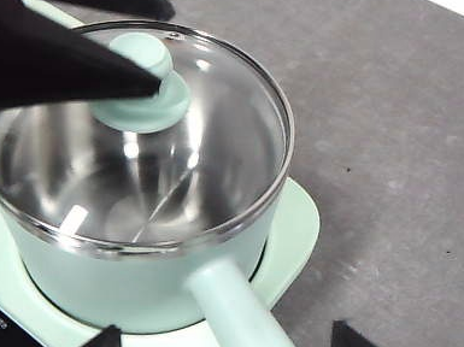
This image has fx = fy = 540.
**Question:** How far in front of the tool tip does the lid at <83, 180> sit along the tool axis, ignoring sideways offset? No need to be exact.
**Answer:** Around 150 millimetres forward.

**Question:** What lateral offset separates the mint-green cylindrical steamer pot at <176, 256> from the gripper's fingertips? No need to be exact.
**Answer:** Just about 22 millimetres to the left.

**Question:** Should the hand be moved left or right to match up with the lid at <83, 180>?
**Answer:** For the lid at <83, 180>, it's left.

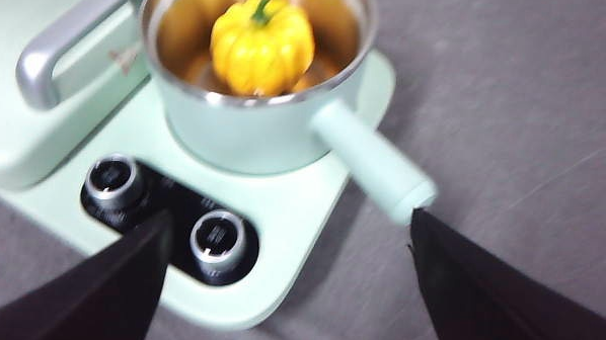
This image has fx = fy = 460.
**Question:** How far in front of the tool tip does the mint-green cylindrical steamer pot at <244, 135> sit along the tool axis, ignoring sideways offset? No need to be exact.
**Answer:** Around 159 millimetres forward.

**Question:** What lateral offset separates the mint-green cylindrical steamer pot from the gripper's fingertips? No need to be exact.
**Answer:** Just about 29 millimetres to the left.

